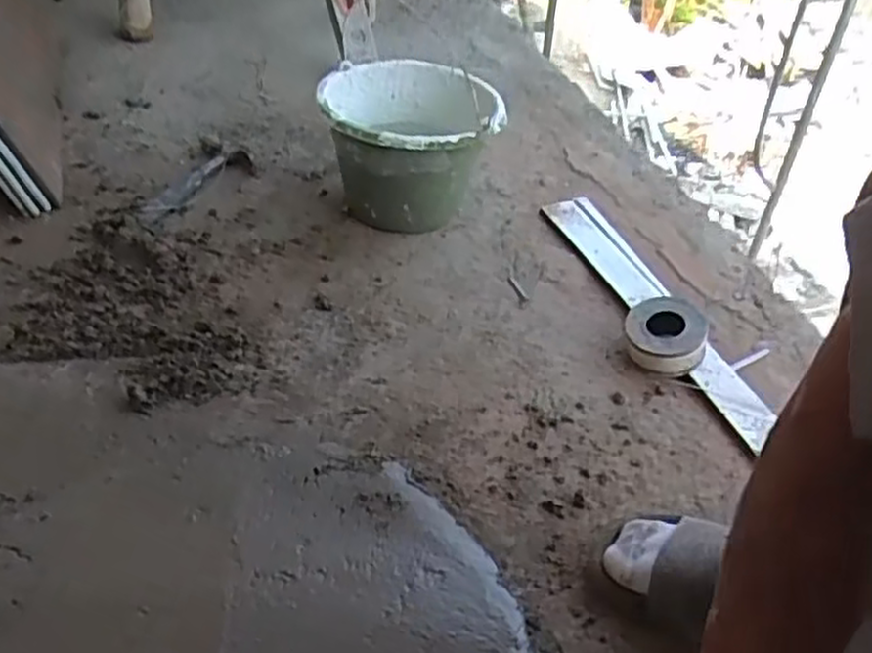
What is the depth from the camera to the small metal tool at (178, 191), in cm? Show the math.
Edges: (139, 218), (227, 159)
Actual size parallel to the image plane ≈ 14.5 cm
Apparent size = √((227 - 139)² + (218 - 159)²) = 106 px
Focal length ≈ 780 px
Distance = focal length × actual size / apparent size = 780 × 14.5 / 106 = 106.7 cm
